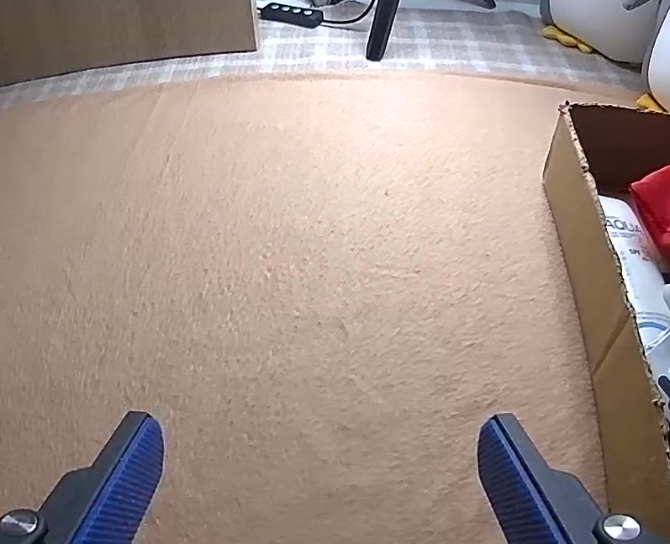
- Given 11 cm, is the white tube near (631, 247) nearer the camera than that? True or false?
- false
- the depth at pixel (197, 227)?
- about 32.4 cm
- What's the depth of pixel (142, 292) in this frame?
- about 29.6 cm
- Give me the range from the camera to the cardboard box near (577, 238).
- about 26.9 cm
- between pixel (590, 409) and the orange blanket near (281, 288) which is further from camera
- the orange blanket near (281, 288)
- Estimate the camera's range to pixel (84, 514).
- about 7.2 cm
